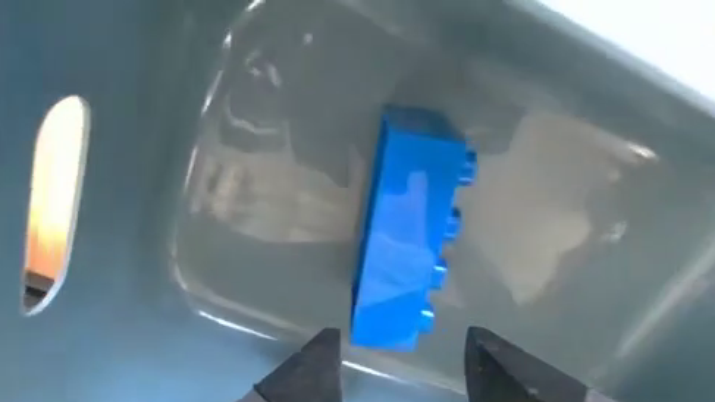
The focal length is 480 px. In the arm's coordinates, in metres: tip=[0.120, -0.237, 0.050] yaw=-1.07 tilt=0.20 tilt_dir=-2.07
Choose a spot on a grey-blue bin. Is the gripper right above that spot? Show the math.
Grey-blue bin: pixel (12, 279)
Going straight down, the gripper lands at: (374, 278)
Offset right in the image ≈ -0.075 m
Offset up in the image ≈ 0.025 m
Image right, in the arm's axes = (cos(yaw), sin(yaw)) = (cos(-1.07), sin(-1.07)) = (0.480, -0.877)
Image up, in the arm's axes = (-sin(yaw), cos(yaw)) = (0.877, 0.480)
Move = offset right × image right + offset up × image up = -0.075 × (0.480, -0.877) + 0.025 × (0.877, 0.480) = (-0.014, 0.078) m
New position = tip + move = (0.120, -0.237) + (-0.014, 0.078) = (0.106, -0.159) m
Length of the move = √((-0.014)² + 0.078²) = 0.079 m
Lined up (within 0.02 m)? 0.079 ≥ 0.02, so no
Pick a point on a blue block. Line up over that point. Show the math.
Blue block: pixel (407, 226)
Going straight down, the gripper lands at: (374, 278)
Offset right in the image ≈ 0.009 m
Offset up in the image ≈ 0.016 m
Image right, in the arm's axes = (cos(yaw), sin(yaw)) = (cos(-1.07), sin(-1.07)) = (0.480, -0.877)
Image up, in the arm's axes = (-sin(yaw), cos(yaw)) = (0.877, 0.480)
Move = offset right × image right + offset up × image up = 0.009 × (0.480, -0.877) + 0.016 × (0.877, 0.480) = (0.018, 0.000) m
New position = tip + move = (0.120, -0.237) + (0.018, 0.000) = (0.138, -0.237) m
Length of the move = √(0.018² + 0.000²) = 0.018 m
Lined up to begin with (within 0.02 m)? 0.018 < 0.02, so yes
